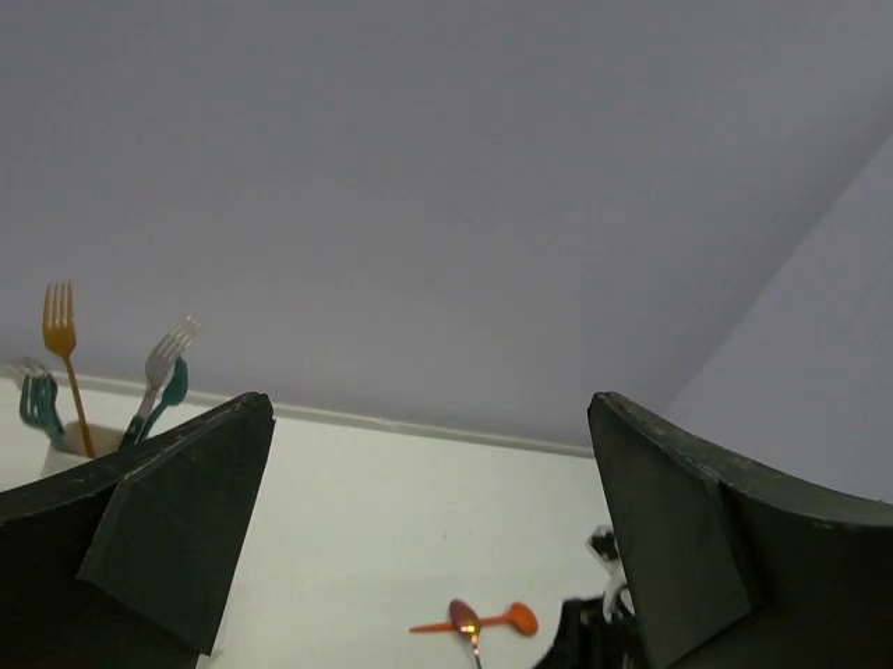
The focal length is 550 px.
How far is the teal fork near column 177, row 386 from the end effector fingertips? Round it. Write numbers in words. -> Thirty-nine centimetres.
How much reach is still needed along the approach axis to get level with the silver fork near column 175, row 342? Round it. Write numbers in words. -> Twenty-one centimetres.
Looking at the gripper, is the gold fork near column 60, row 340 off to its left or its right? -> Left.
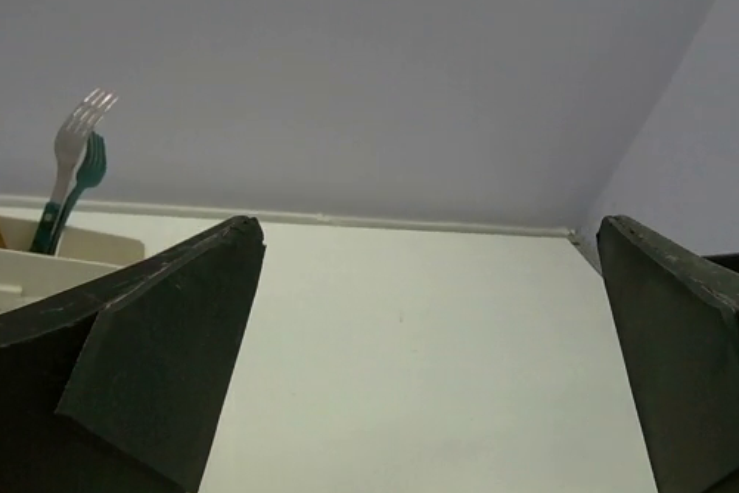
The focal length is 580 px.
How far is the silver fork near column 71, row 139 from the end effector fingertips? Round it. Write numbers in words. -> Forty-one centimetres.
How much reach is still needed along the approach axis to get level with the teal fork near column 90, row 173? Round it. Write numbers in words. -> Twenty centimetres.
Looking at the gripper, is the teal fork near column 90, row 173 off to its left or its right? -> Left.
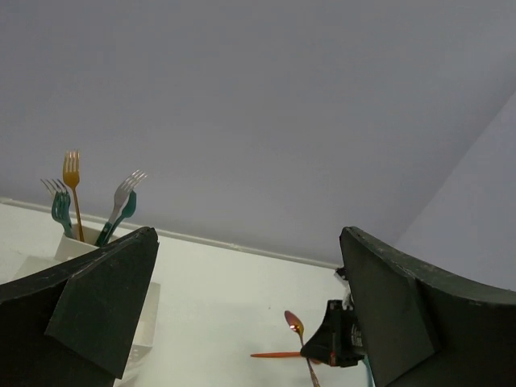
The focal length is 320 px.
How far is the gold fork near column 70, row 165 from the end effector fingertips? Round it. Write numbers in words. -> Forty-four centimetres.
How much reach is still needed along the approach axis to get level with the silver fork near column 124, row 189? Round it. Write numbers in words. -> Twenty-four centimetres.
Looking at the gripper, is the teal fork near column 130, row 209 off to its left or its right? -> Left.
